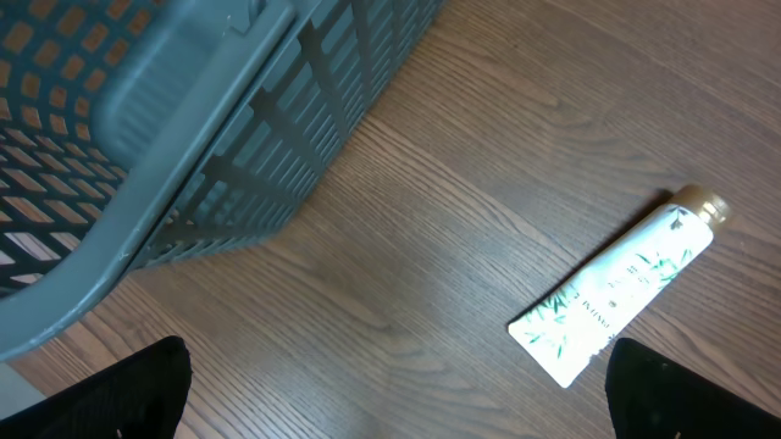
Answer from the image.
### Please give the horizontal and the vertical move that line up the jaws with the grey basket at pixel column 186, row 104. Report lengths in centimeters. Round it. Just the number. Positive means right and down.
(-7, -5)

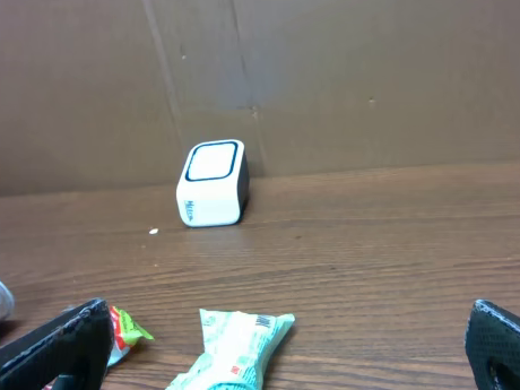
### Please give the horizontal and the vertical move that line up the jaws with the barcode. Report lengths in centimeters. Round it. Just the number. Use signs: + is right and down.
(-2, 15)

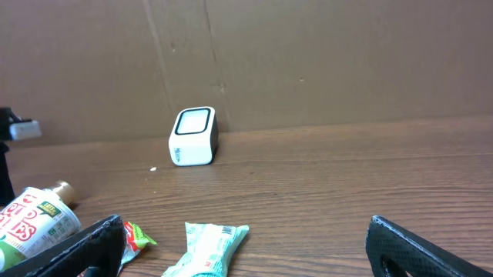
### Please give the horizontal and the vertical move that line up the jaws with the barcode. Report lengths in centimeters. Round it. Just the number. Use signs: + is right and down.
(-2, 16)

